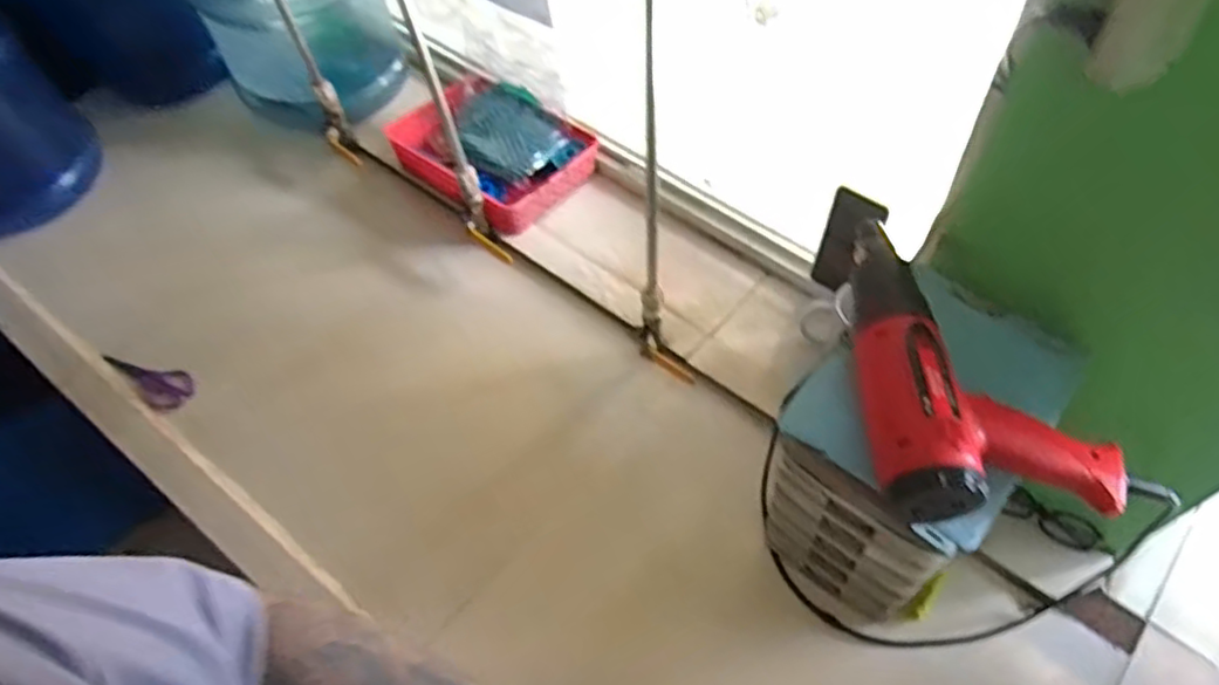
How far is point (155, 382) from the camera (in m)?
0.900
